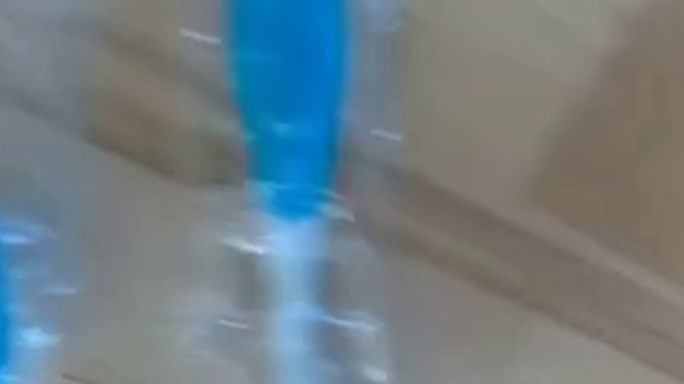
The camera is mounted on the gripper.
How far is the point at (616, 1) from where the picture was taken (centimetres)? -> 9.5 cm
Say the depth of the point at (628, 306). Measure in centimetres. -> 11.0 cm
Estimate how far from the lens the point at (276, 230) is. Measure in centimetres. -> 10.6 cm
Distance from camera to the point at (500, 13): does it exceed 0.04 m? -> yep
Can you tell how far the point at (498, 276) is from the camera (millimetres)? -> 108 mm
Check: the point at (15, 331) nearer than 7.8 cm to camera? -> nope
